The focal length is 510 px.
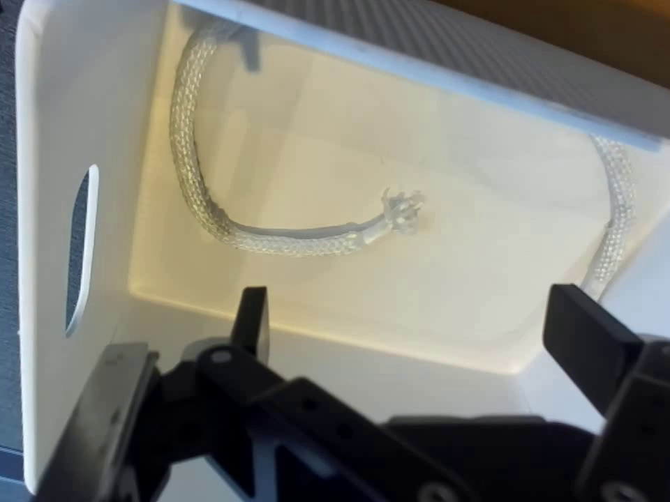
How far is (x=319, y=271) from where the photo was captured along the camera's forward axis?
1.281ft

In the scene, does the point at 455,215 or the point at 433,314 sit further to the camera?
the point at 433,314

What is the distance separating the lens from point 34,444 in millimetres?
254

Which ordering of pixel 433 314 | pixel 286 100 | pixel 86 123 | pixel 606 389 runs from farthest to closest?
pixel 433 314, pixel 286 100, pixel 86 123, pixel 606 389

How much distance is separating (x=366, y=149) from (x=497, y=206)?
0.101 meters

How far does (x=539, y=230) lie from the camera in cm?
36.8

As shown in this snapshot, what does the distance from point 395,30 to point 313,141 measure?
14.6cm

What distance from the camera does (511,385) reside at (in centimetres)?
48.1

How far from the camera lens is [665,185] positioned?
1.155 ft

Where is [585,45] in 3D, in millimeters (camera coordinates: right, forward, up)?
(139, 289, 114)

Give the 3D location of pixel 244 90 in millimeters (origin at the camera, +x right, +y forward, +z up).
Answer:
(-53, 296, 93)

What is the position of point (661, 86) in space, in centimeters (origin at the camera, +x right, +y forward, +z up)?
(19.0, 30.6, 9.7)

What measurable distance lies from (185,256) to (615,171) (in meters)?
0.303

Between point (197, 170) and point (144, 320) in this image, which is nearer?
point (197, 170)

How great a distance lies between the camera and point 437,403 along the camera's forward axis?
0.447m

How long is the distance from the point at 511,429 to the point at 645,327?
0.338m

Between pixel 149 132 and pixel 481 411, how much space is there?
14.19 inches

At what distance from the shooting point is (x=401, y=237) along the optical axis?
14.54 inches

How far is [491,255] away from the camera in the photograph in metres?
0.382

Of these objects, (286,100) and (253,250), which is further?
(253,250)

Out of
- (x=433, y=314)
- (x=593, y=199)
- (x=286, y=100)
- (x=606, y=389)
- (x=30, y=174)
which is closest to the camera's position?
(x=606, y=389)

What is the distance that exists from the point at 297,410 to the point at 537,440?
4.2 centimetres

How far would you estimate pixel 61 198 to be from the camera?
0.626 ft
